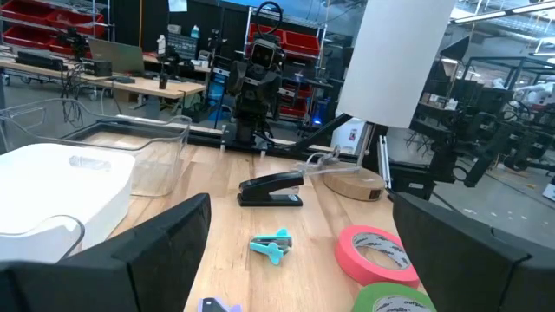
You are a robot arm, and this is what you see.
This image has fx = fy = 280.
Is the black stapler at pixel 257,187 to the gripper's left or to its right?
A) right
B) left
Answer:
B
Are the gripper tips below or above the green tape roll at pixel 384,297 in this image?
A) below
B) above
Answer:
B
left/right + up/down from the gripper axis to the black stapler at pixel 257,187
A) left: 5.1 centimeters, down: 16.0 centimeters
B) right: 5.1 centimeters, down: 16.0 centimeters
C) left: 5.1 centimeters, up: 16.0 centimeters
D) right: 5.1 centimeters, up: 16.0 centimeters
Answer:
A
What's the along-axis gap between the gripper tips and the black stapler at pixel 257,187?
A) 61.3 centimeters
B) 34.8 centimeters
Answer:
B
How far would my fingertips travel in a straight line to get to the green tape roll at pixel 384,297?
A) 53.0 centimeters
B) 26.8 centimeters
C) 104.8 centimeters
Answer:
B
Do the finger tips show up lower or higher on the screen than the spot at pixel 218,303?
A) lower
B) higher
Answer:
B
